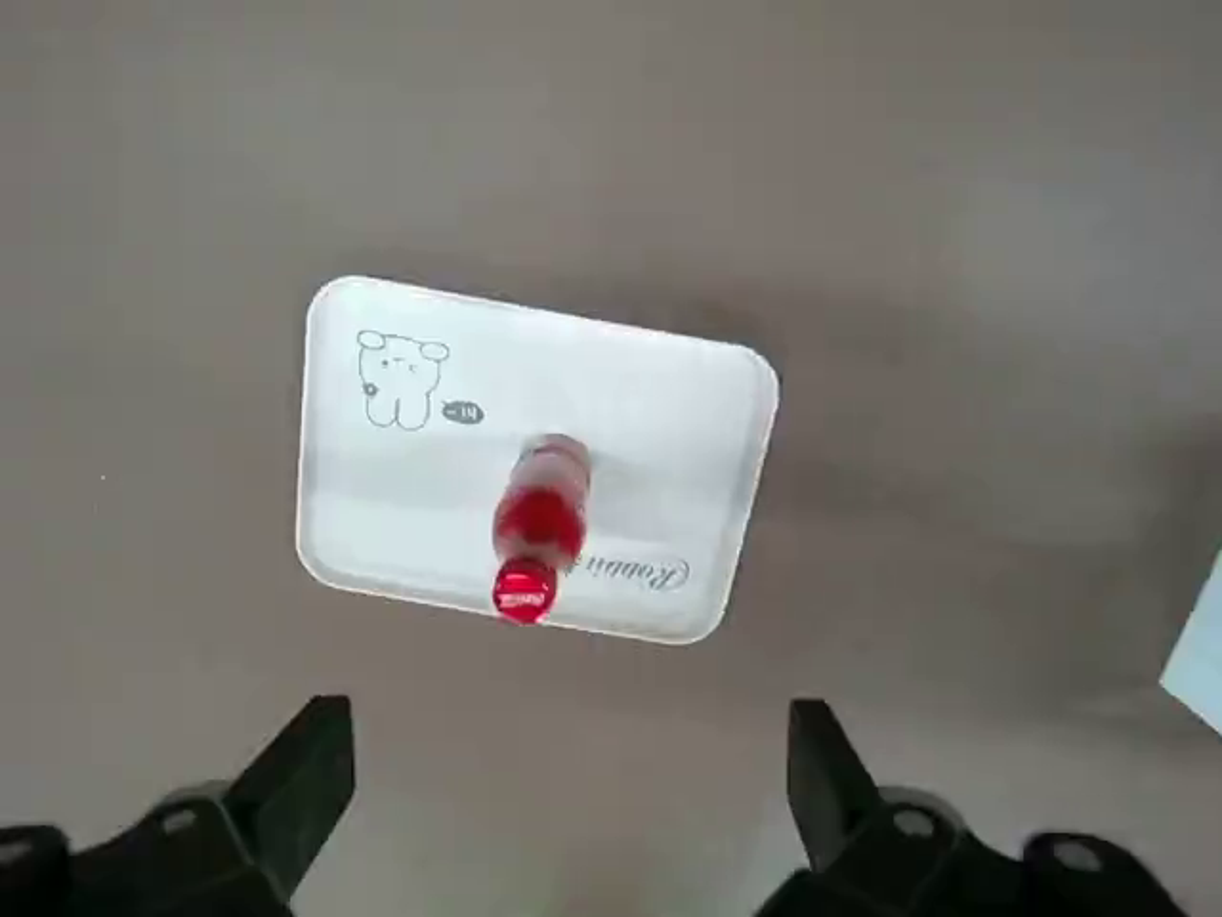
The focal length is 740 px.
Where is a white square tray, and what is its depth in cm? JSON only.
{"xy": [363, 499], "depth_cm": 51.9}
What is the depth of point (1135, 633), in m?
0.553
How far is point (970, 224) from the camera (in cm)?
46.2
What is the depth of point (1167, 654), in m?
0.558
